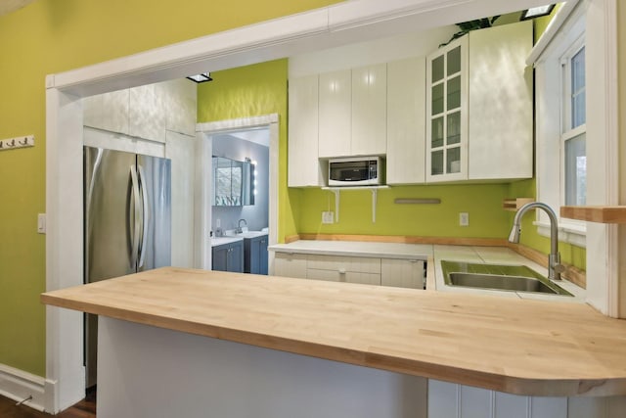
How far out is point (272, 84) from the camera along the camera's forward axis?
3.14 m

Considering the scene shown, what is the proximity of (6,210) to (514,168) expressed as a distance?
11.9 ft

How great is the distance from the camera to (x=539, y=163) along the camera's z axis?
202cm

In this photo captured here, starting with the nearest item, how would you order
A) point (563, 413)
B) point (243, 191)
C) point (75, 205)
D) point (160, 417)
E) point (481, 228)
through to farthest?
1. point (563, 413)
2. point (160, 417)
3. point (75, 205)
4. point (481, 228)
5. point (243, 191)

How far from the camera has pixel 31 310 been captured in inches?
80.7

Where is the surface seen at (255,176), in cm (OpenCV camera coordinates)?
(-106, -60, 565)

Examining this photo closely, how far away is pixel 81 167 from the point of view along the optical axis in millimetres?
2035

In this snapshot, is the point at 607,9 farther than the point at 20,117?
No

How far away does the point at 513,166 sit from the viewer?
7.17 ft

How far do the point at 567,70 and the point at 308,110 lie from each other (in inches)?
76.6

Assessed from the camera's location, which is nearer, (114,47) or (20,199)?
(114,47)

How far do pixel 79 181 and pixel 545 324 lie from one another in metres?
2.52

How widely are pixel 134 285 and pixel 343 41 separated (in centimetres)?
130

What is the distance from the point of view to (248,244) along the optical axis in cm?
445

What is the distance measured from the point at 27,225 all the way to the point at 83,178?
0.45 m

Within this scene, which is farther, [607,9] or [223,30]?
[223,30]

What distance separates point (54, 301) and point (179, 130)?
2.43m

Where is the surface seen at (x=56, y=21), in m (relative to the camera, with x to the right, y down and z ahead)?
(-1.60, -1.17, 1.91)

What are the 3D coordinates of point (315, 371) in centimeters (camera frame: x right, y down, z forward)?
(1, 51, 96)

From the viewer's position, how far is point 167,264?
9.45 ft

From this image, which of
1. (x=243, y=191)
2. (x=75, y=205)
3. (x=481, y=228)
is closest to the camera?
(x=75, y=205)

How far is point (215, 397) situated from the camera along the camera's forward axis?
1099mm

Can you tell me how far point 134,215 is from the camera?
2492 millimetres
